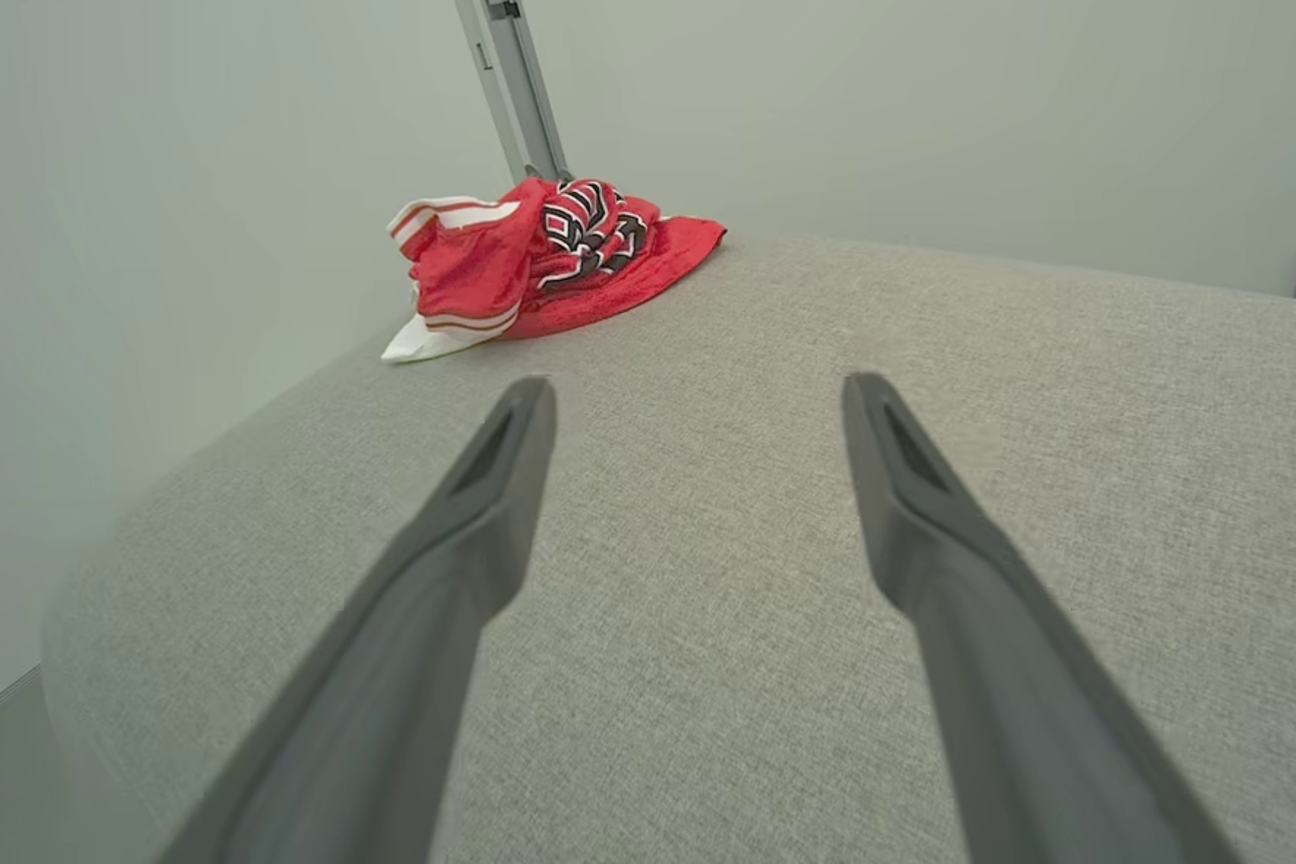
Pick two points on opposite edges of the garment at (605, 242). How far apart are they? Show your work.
Real span ≈ 21.7 cm
Endpoints: (415, 281), (714, 221)
Span in pixels = sqrt((714 - 415)^2 + (281 - 221)^2) = 305 px
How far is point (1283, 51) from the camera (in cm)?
57.4
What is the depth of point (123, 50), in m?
0.680
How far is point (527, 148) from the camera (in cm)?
114.6
